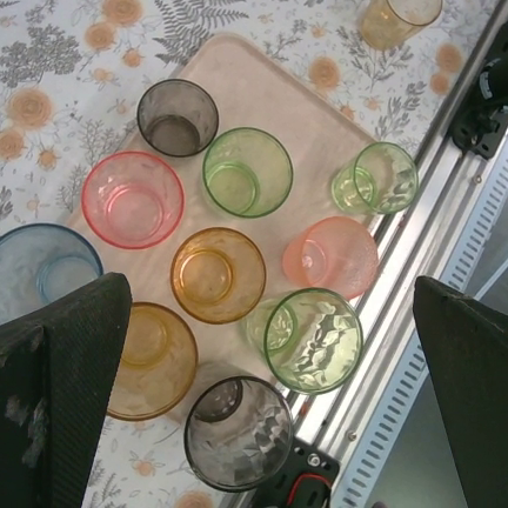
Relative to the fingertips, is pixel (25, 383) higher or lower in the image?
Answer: In the image, pixel (25, 383) appears lower than the fingertips.
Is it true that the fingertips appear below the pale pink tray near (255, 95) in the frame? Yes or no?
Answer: Yes.
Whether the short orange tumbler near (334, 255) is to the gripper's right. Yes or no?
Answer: Yes.
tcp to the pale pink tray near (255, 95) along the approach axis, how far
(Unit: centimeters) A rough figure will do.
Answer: Around 37 centimeters forward.
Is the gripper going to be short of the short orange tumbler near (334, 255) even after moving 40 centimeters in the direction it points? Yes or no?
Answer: No.
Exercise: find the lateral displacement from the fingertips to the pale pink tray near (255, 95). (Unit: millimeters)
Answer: From here, 18 millimeters to the left.
